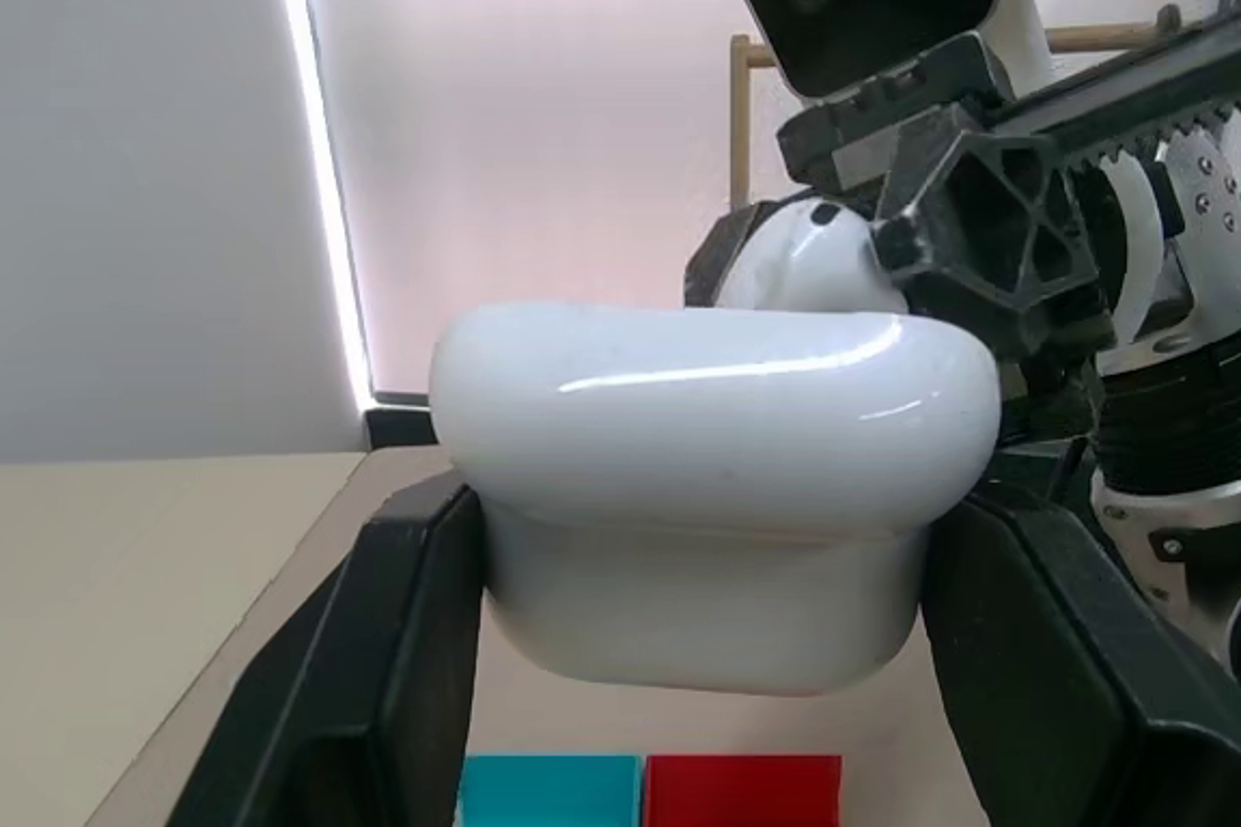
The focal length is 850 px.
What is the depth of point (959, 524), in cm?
8.5
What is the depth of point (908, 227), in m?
0.089
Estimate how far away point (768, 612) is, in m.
0.092
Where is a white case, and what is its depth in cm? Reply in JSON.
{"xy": [716, 489], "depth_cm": 7.8}
